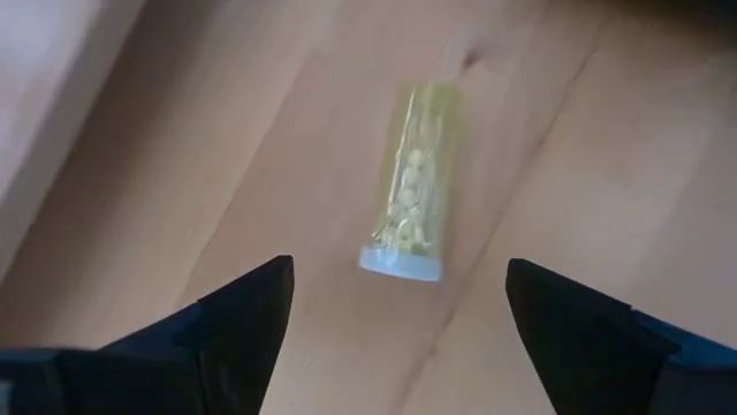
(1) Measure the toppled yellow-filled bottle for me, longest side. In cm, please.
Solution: It's about 7.1 cm long.
